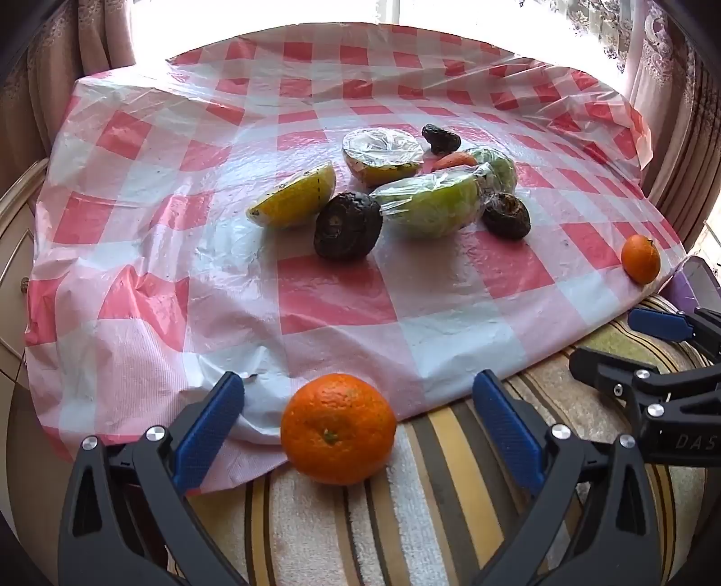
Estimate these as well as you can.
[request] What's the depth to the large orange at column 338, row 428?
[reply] about 3.1 inches
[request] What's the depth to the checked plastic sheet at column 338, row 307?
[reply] about 5.5 inches
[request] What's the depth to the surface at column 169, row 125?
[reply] about 8.9 inches
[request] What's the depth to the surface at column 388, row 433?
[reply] about 3.3 inches
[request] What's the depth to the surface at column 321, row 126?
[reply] about 12.0 inches
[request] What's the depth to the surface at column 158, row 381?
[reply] about 3.5 inches
